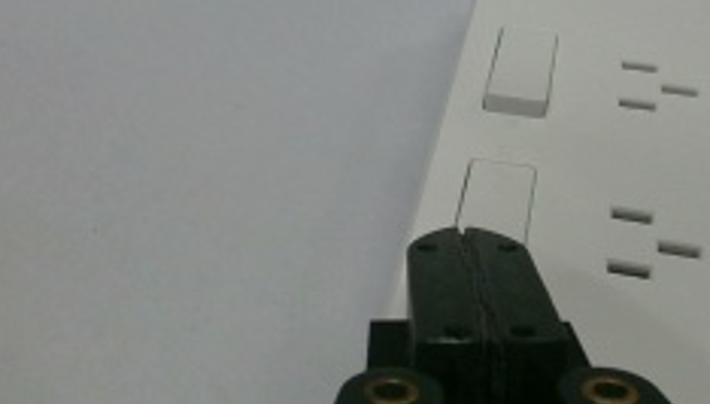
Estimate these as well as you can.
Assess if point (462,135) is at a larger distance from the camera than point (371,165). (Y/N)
N
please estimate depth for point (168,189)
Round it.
about 17 cm
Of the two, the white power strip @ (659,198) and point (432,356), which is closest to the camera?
point (432,356)
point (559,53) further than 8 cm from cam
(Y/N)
Y
